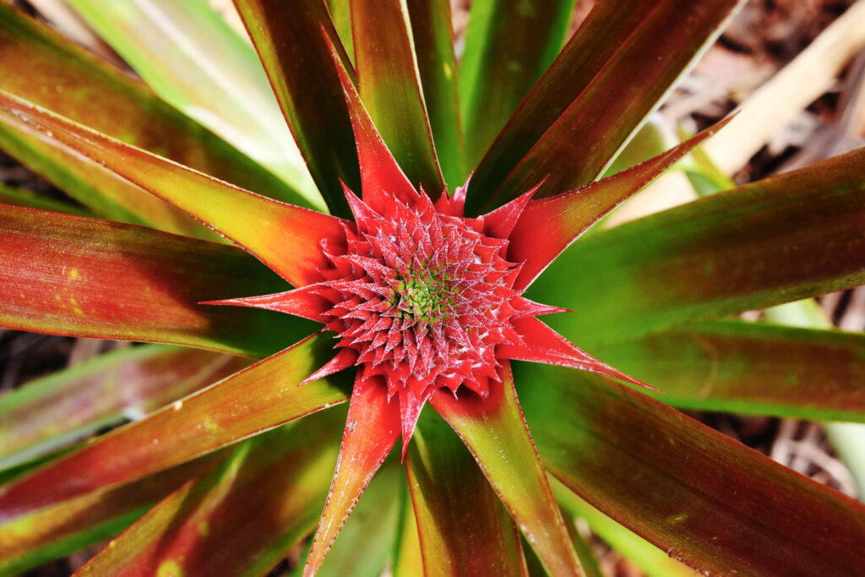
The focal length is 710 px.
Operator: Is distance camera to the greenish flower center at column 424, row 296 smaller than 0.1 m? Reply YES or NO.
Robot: NO
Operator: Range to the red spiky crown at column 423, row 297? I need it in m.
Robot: 0.233 m
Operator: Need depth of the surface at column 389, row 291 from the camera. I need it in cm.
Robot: 23.3 cm
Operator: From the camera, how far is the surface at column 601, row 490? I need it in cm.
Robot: 25.5 cm
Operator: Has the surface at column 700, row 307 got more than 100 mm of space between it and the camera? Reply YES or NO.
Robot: YES
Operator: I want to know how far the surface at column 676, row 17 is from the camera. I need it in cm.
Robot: 22.9 cm
